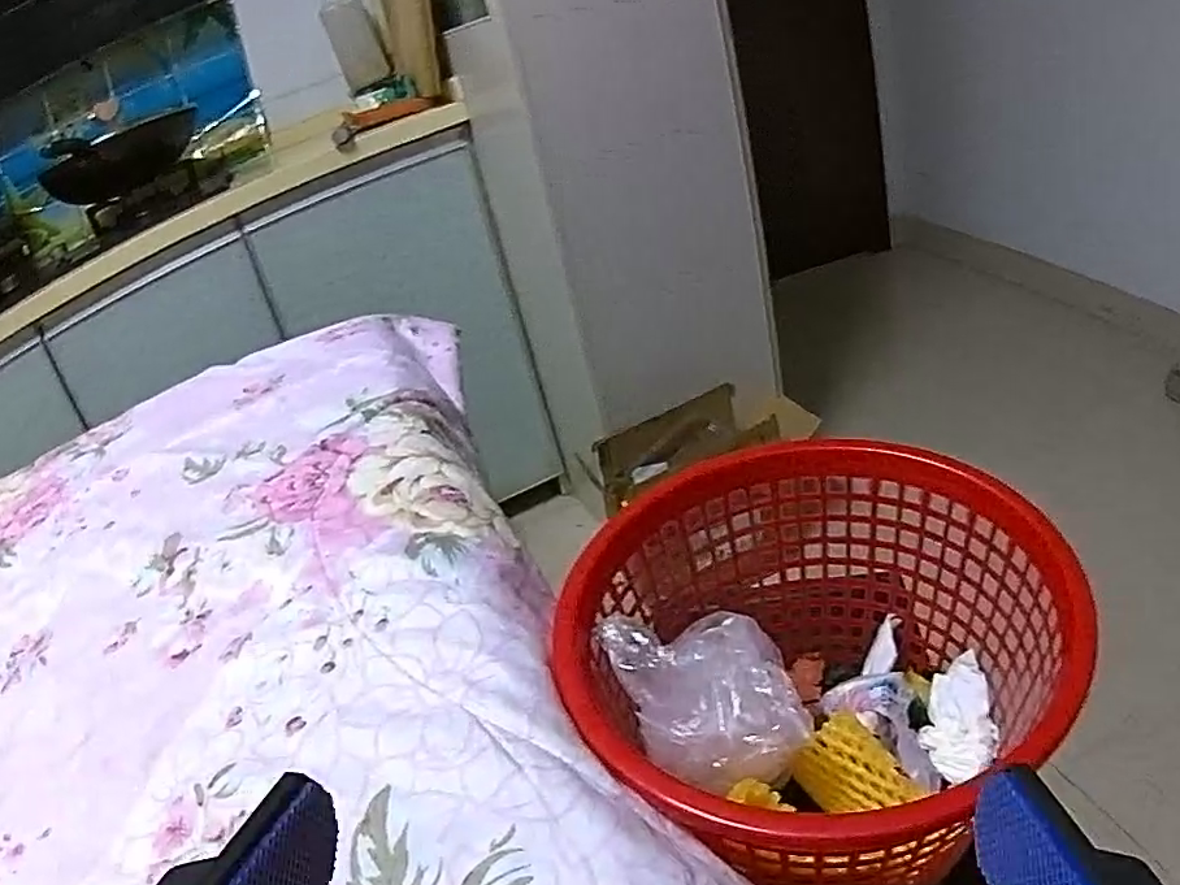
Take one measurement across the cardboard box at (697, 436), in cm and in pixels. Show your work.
Real size ~ 32.7 cm
Opposite edges: (600, 474), (790, 401)
Size in the image = sqrt((790 - 600)**2 + (474 - 401)**2) = 204 px
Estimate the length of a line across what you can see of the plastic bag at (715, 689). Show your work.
Real size ~ 6.1 cm
Opposite edges: (638, 722), (782, 661)
Size in the image = sqrt((782 - 638)**2 + (722 - 661)**2) = 156 px
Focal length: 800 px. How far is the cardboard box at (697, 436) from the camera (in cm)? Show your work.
Distance = focal length * real size / size in the image = 800 * 32.7 / 204 = 128.2 cm
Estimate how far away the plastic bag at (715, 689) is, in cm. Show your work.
Distance = focal length * real size / size in the image = 800 * 6.1 / 156 = 31.3 cm
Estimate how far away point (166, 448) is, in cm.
47.9
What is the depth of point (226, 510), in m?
0.39
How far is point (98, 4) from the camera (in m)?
0.96
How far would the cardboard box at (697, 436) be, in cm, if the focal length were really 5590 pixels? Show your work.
Distance = focal length * real size / size in the image = 5590 * 32.7 / 204 = 896.0 cm
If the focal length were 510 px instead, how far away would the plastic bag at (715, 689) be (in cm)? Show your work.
Distance = focal length * real size / size in the image = 510 * 6.1 / 156 = 19.9 cm
